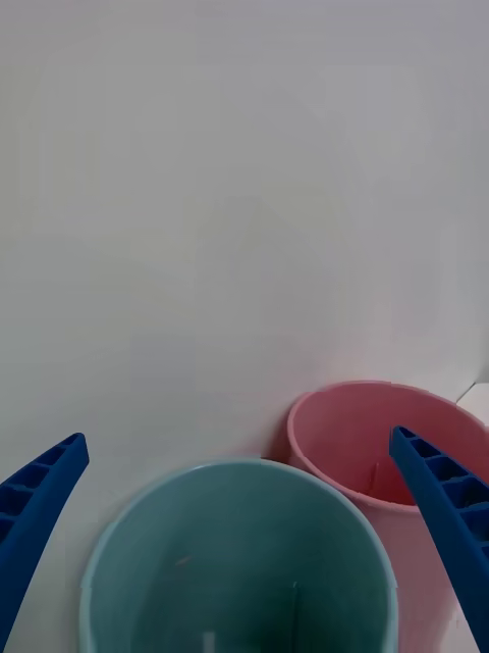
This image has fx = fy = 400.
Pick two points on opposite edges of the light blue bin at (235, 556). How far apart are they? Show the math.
Actual span ≈ 16.6 cm
Opposite edges: (92, 556), (386, 556)
Span in the image = 386 - 92 = 294 px
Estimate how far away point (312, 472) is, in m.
0.29
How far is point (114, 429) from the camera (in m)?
0.24
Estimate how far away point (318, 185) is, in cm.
30.3
